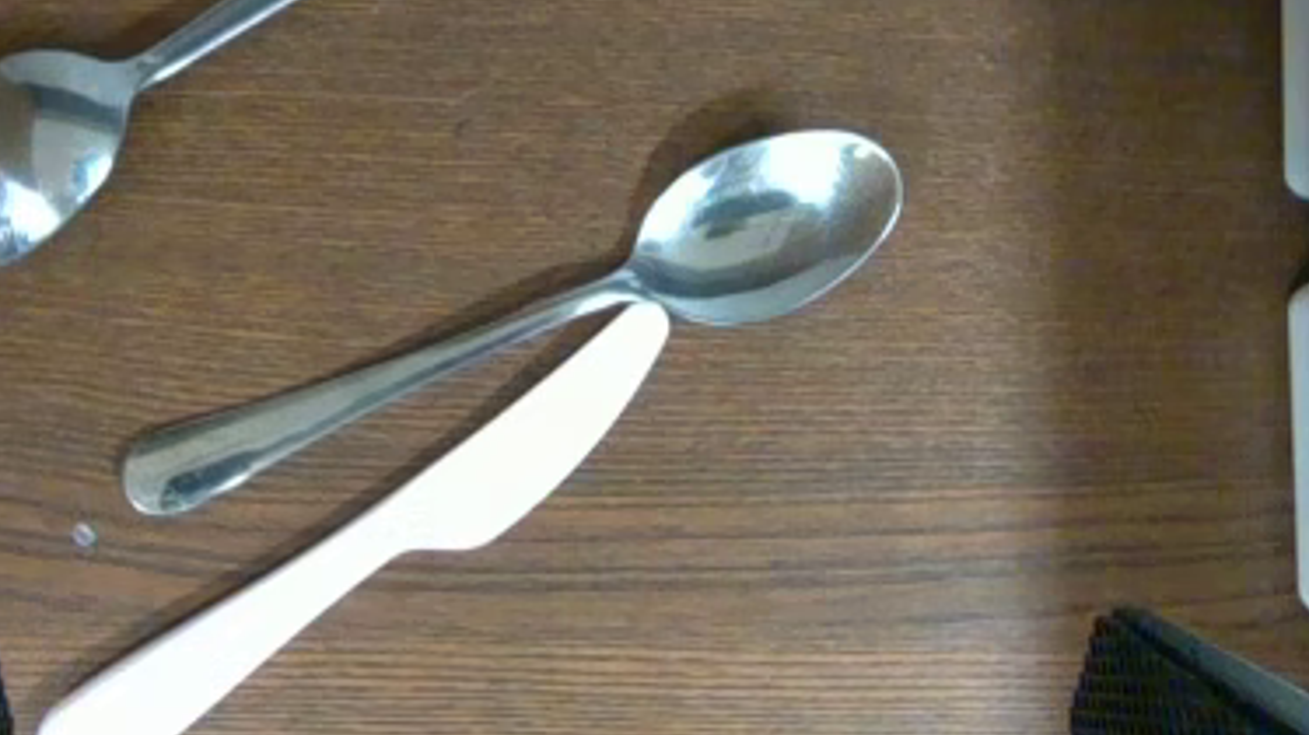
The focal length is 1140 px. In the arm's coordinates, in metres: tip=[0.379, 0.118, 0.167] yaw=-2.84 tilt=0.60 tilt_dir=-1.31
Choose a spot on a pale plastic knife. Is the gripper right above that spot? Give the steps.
Pale plastic knife: at (456, 505)
Spot straight below the gripper: (521, 521)
Gap right in the image ~ -0.016 m
Gap up in the image ~ 0.004 m
Image right, in the arm's axes = (cos(yaw), sin(yaw)) = (cos(-2.84), sin(-2.84)) = (-0.955, -0.297)
Image up, in the arm's axes = (-sin(yaw), cos(yaw)) = (0.297, -0.955)
Move = gap right * image right + gap up * image up = -0.016 * (-0.955, -0.297) + 0.004 * (0.297, -0.955) = (0.016, 0.001) m
Target = tip + move = (0.379, 0.118) + (0.016, 0.001) = (0.395, 0.119) m
Length of the move = sqrt(0.016**2 + 0.001**2) = 0.016 m
Lined up (within 0.02 m)? 0.016 < 0.02, so yes
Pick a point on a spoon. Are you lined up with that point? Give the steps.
Spoon: at (768, 222)
Spot straight below the gripper: (521, 521)
Gap right in the image ~ 0.059 m
Gap up in the image ~ 0.073 m
Image right, in the arm's axes = (cos(yaw), sin(yaw)) = (cos(-2.84), sin(-2.84)) = (-0.955, -0.297)
Image up, in the arm's axes = (-sin(yaw), cos(yaw)) = (0.297, -0.955)
Move = gap right * image right + gap up * image up = 0.059 * (-0.955, -0.297) + 0.073 * (0.297, -0.955) = (-0.035, -0.087) m
Target = tip + move = (0.379, 0.118) + (-0.035, -0.087) = (0.344, 0.031) m
Length of the move = sqrt((-0.035)**2 + (-0.087)**2) = 0.094 m
Lined up (within 0.02 m)? 0.094 >= 0.02, so no
